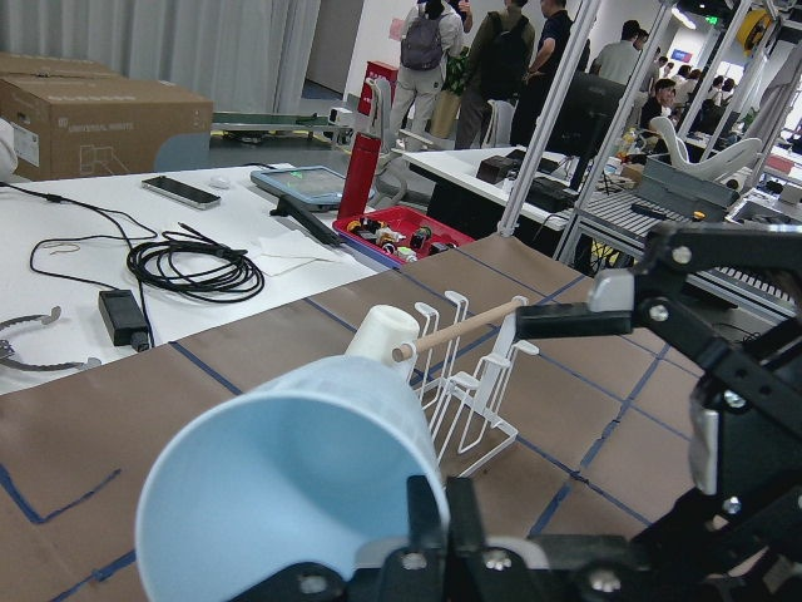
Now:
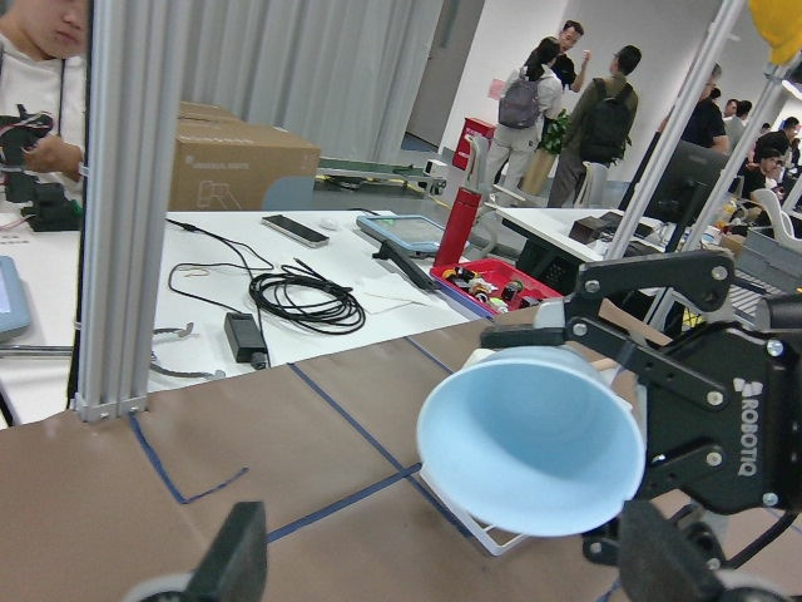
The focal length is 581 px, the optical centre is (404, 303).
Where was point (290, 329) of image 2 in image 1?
[177, 302]
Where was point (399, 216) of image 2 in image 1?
[297, 168]
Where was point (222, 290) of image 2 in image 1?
[96, 265]
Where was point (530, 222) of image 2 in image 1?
[437, 165]
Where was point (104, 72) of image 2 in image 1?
out of view
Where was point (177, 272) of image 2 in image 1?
[40, 250]
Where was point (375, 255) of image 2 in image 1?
[273, 212]
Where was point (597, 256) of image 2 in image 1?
[504, 195]
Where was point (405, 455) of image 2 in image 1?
hidden
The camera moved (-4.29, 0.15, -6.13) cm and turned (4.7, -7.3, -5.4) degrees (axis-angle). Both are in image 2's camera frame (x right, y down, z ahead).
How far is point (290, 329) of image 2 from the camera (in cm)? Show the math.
In image 1: (177, 302)
Lens distortion: small
Without the rotation = (177, 302) rotated by (-4.7, 7.3, 5.4) degrees = (257, 332)
Parallax in x = 257 - 290 = -33 px
Pixels from centre = 257 - 404 = -147 px
Depth = (focal length * move right - pixels from centre * move ahead) / parallax = (581 * (-4.29) - (-147) * (-6.13)) / (-33) = (-2492.49 - 901.11) / (-33) = -3393.6 / (-33) = 102.8 cm
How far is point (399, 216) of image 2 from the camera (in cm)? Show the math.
In image 1: (297, 168)
Lens distortion: small
Without the rotation = (297, 168) rotated by (-4.7, 7.3, 5.4) degrees = (384, 213)
Parallax in x = 384 - 399 = -15 px
Pixels from centre = 384 - 404 = -20 px
Depth = (focal length * move right - pixels from centre * move ahead) / parallax = (581 * (-4.29) - (-20) * (-6.13)) / (-15) = (-2492.49 - 122.6) / (-15) = -2615.09 / (-15) = 174.3 cm
